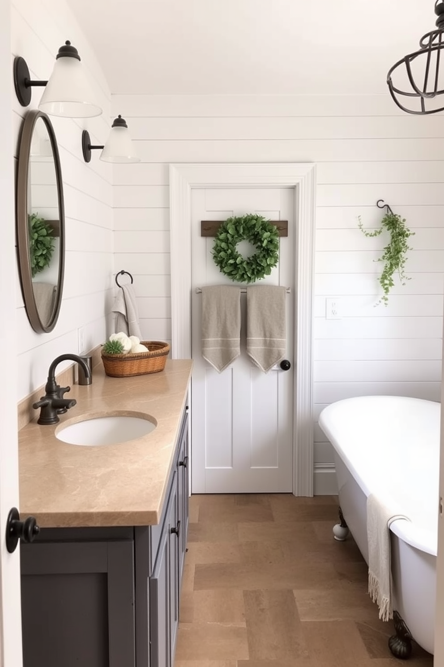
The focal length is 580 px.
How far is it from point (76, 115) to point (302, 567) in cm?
228

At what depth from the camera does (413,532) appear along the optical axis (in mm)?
1970

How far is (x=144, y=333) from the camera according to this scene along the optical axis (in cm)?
366

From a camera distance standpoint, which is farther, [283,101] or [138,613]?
[283,101]

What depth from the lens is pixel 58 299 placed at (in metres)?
2.23

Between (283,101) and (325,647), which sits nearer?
(325,647)

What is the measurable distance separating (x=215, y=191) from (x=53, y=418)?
2147mm

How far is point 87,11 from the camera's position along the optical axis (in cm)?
248

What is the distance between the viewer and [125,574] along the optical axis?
1.27m

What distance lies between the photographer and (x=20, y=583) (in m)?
1.14

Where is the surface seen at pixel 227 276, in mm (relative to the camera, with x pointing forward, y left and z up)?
(3664, -33, 363)

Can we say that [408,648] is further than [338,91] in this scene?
No

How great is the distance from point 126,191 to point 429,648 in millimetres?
2842

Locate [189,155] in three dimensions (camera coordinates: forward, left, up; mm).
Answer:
(3574, 204, 1104)

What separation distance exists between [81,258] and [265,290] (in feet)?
4.18

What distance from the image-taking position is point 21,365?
1872 mm

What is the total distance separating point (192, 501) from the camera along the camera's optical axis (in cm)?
369

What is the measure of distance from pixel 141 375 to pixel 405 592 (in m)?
1.47

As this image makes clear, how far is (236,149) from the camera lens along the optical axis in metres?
3.58

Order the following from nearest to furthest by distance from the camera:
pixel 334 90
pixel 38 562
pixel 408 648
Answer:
pixel 38 562 → pixel 408 648 → pixel 334 90

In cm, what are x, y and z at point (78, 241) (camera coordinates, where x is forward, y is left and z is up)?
(264, 66, 42)

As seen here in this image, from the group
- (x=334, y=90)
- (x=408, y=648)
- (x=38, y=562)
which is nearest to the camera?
(x=38, y=562)

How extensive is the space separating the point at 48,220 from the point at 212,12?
3.91ft
